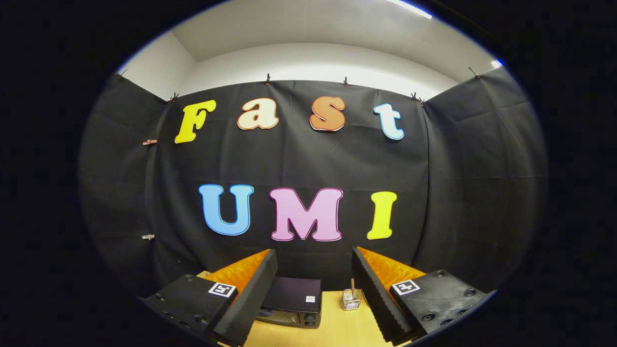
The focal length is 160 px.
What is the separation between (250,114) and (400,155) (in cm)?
84.1

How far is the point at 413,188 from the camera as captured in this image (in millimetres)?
748

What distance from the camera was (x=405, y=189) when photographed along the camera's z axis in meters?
0.745

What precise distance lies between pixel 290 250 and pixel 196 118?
1.014 m

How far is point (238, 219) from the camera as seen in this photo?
699 mm

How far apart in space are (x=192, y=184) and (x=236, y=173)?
0.295m

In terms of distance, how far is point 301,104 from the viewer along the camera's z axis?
30.55 inches

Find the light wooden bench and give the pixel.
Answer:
(336, 329)

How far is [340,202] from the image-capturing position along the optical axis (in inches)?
28.50

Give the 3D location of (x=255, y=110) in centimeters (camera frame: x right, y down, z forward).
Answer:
(-28.7, -38.3, 76.0)

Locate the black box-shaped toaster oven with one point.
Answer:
(290, 306)

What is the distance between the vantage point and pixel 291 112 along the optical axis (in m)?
0.768

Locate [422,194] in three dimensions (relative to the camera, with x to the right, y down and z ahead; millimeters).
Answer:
(653, 134, 746)

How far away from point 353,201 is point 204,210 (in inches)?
30.19

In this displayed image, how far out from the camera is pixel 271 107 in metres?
0.763

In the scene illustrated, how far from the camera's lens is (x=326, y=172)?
2.419 ft
